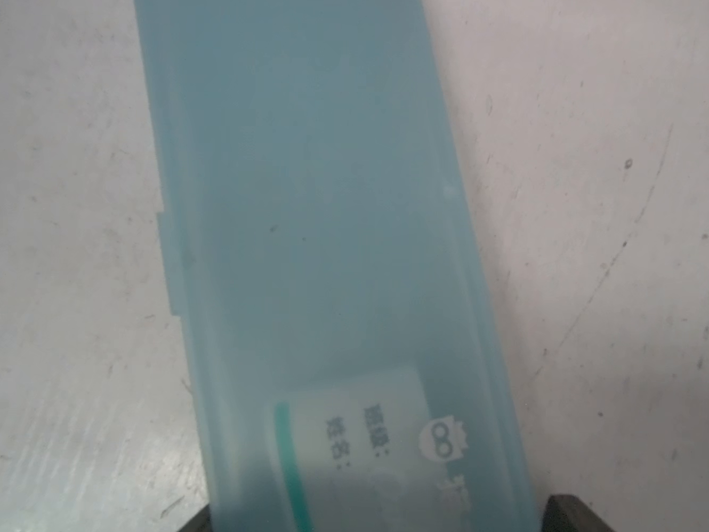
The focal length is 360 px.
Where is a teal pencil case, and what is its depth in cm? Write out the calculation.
Pixel: (378, 284)
Opposite edges: (182, 321), (480, 266)
Size in pixels = sqrt((480 - 182)^2 + (321 - 266)^2) = 303 px
Real size ≈ 8.3 cm
Depth = focal length * real size / size in pixels = 360 * 8.3 / 303 = 9.9 cm
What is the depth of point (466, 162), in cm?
10.5
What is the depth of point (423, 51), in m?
0.11
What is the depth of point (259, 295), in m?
0.10
